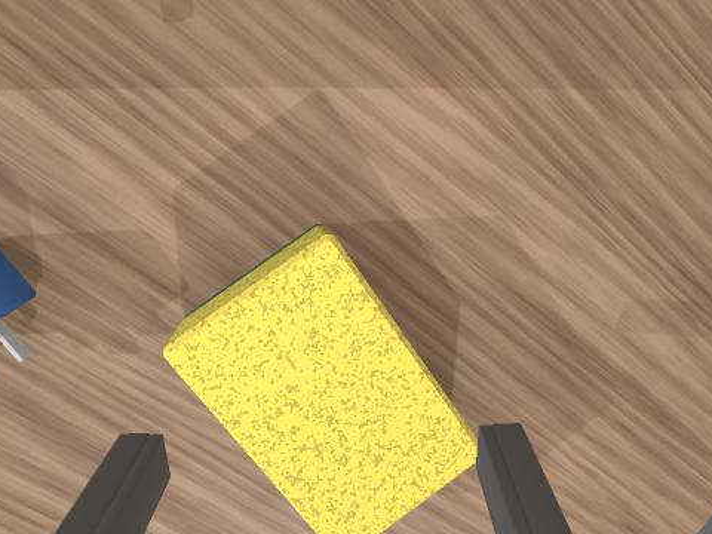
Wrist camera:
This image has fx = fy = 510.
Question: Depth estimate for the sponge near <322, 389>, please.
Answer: Around 17.6 centimeters

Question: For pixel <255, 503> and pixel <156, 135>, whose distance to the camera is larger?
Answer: Pixel <255, 503>

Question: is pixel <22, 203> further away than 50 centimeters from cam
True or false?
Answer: False

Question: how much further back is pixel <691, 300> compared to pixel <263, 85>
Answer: Around 4.5 centimeters

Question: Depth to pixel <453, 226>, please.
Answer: Around 21.5 centimeters

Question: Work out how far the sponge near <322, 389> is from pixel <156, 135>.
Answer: Around 11.0 centimeters

